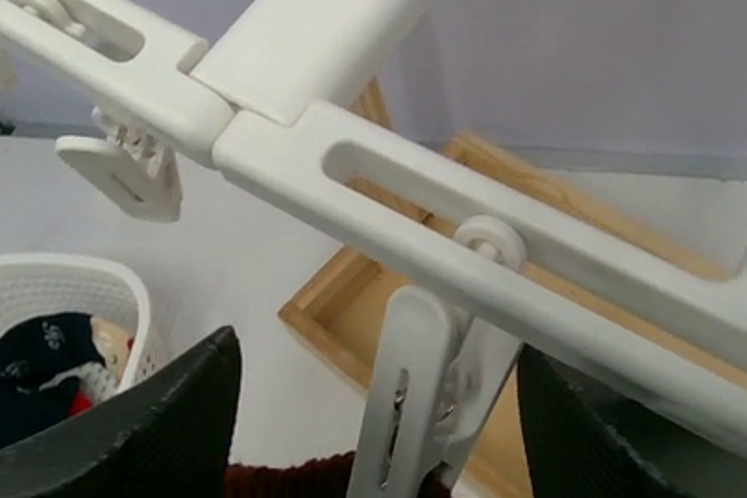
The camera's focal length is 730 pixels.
Which side of the fingers is the white clip located at column 405, row 447 on, and how far over in millimetres? Tell me briefly. Estimate: 6 millimetres to the right.
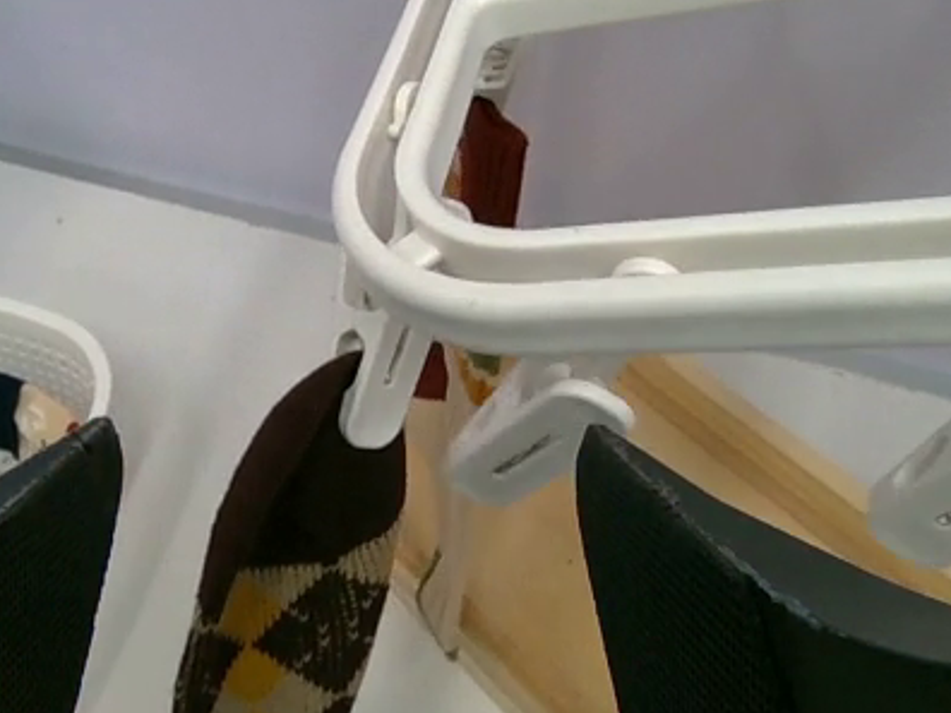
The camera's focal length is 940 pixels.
Which side of the fingers is the sock on, and how far over in millimetres? Tell me briefly. Estimate: 13 millimetres to the left.
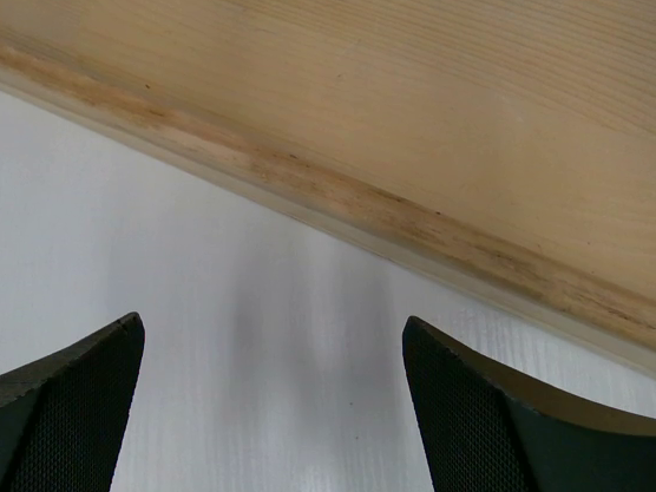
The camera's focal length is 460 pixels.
Which side of the fingers is the wooden stand located at column 373, row 110 on, and how far over in millimetres? Tell me briefly. Estimate: 50 millimetres to the right.
